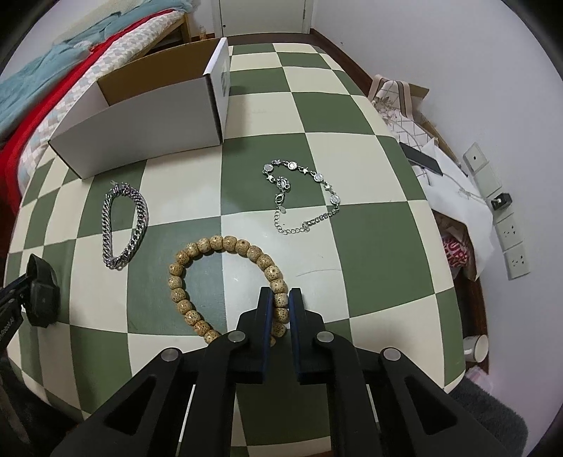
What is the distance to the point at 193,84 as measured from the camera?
4.35 inches

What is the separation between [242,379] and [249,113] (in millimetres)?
216

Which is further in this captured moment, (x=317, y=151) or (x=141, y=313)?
(x=317, y=151)

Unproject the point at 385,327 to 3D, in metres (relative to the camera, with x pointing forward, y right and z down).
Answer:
(0.121, 0.069, 0.058)

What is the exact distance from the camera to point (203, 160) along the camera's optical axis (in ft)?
0.54

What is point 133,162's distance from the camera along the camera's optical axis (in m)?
0.16

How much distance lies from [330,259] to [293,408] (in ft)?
0.33

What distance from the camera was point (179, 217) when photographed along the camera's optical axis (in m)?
0.14

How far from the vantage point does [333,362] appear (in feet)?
0.21

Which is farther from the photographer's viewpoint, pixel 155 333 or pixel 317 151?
pixel 317 151

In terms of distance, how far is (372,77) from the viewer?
886 mm

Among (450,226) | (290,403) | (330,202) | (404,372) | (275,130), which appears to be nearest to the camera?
(404,372)

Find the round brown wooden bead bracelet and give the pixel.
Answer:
(225, 281)

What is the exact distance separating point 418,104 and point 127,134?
858mm

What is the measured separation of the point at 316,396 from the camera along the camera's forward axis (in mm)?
105

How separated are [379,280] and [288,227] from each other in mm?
71

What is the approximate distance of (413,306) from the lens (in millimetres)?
127

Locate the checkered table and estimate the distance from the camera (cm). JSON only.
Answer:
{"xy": [369, 245], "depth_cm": 14.2}

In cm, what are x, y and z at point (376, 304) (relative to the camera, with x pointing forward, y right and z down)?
(12.7, 6.3, 4.2)

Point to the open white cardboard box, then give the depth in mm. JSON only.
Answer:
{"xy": [148, 115], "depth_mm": 123}
